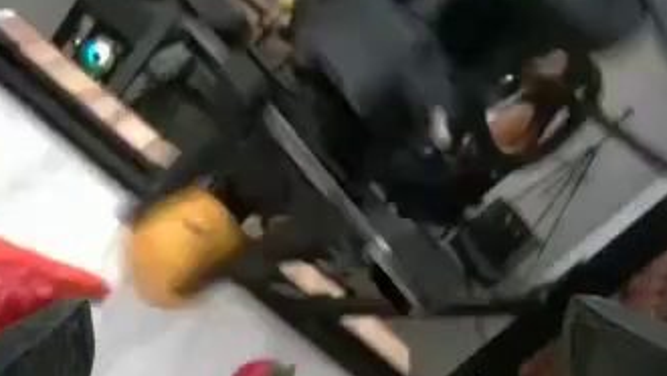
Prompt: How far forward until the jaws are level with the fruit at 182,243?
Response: About 16.9 cm.

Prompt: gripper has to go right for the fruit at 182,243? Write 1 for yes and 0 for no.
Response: 0

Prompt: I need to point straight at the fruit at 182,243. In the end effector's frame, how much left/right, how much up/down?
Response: 4.8 cm to the left; 5.3 cm down.

